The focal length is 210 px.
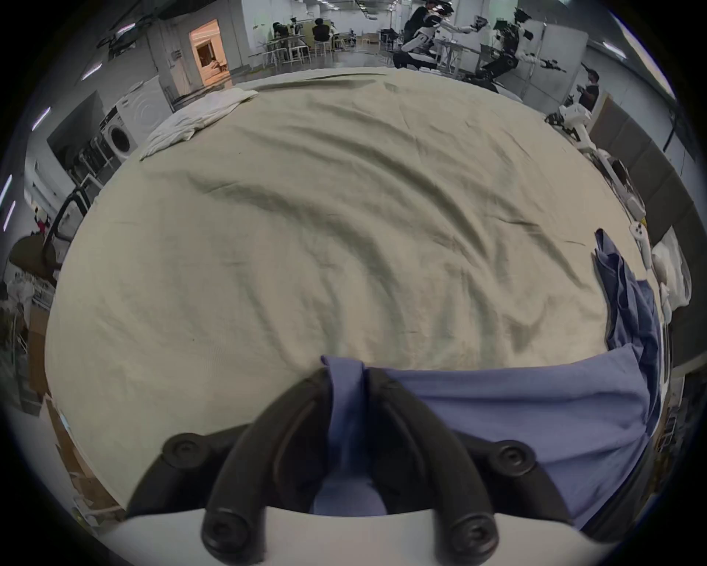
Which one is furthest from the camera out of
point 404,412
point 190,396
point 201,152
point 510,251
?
point 201,152

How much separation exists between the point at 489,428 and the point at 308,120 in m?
0.354

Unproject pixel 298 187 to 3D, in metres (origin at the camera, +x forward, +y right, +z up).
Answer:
(0.157, -0.046, 0.080)

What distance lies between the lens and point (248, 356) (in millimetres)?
108

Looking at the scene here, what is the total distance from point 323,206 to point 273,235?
0.043 m

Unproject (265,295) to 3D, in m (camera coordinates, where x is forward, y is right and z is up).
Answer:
(0.122, -0.055, -0.007)

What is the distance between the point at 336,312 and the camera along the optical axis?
4.62 inches

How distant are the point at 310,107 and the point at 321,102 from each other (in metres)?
0.025

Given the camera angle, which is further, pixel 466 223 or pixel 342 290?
pixel 466 223

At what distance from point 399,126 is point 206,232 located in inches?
9.49

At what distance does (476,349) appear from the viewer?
0.350ft

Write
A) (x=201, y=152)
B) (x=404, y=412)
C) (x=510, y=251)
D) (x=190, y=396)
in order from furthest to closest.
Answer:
(x=201, y=152) > (x=510, y=251) > (x=190, y=396) > (x=404, y=412)

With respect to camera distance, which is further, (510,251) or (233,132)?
(233,132)

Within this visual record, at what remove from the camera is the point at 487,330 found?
4.37 inches

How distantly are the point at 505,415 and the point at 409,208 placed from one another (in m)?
0.157

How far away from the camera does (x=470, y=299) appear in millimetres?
119

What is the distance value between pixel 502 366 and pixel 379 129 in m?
0.260

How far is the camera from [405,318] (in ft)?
0.378

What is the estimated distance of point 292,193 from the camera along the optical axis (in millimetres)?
155

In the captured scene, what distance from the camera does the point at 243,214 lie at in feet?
0.489

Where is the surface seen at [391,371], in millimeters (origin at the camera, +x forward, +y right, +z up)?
(106, 20, -48)

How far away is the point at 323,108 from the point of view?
234 mm
